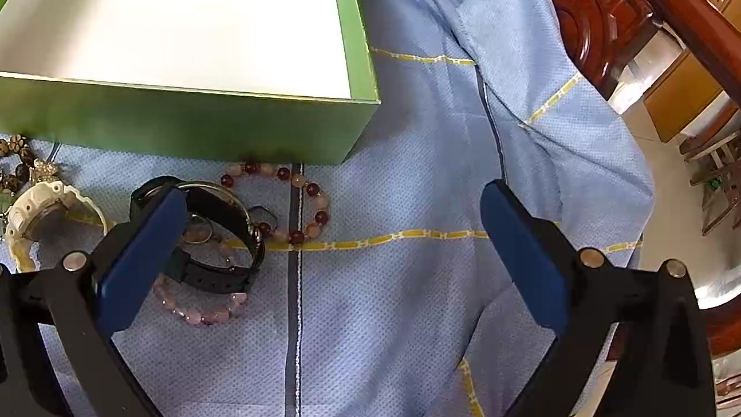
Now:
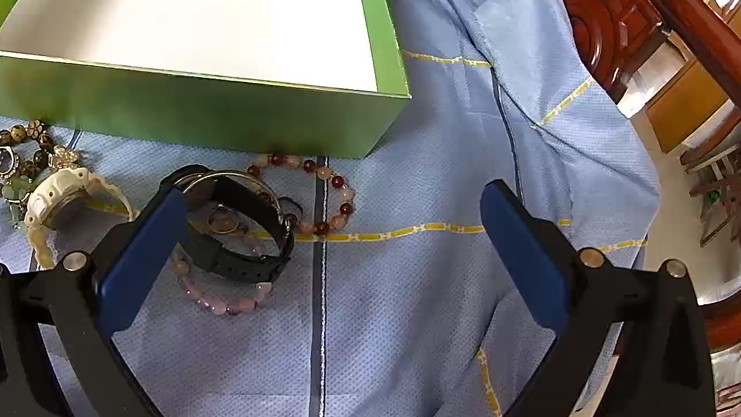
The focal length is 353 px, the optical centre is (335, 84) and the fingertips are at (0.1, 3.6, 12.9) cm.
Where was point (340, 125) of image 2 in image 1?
[314, 132]
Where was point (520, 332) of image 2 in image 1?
[503, 341]
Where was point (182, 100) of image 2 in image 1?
[157, 113]
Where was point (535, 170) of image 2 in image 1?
[523, 171]
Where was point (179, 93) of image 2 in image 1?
[154, 106]
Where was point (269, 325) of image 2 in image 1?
[245, 334]
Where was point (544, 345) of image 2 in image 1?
[542, 347]
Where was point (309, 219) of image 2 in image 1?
[283, 228]
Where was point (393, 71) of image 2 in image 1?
[365, 76]
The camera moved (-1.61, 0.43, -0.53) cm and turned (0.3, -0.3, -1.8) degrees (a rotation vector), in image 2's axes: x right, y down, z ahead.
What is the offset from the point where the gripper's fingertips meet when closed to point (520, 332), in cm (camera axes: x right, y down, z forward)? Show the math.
Same point in image 1: (503, 341)
Lens distortion: too large to triangulate
Depth by eye ~ 15.5 cm
Right of the camera ~ 11.4 cm
Down from the camera ~ 15.3 cm
Offset = (right, down, depth) - fingertips = (11.4, 15.3, 15.5) - (0.1, 3.6, 12.9) = (11.3, 11.7, 2.6) cm
Would closing now pinch that exact spot? no
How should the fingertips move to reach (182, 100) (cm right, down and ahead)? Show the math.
Same point in image 1: (157, 113)
Lens distortion: too large to triangulate
Depth by eye ~ 16.2 cm
Right of the camera ~ -7.5 cm
Down from the camera ~ 0.8 cm
Offset = (right, down, depth) - fingertips = (-7.5, 0.8, 16.2) - (0.1, 3.6, 12.9) = (-7.6, -2.8, 3.3) cm
Would closing now pinch that exact spot? no
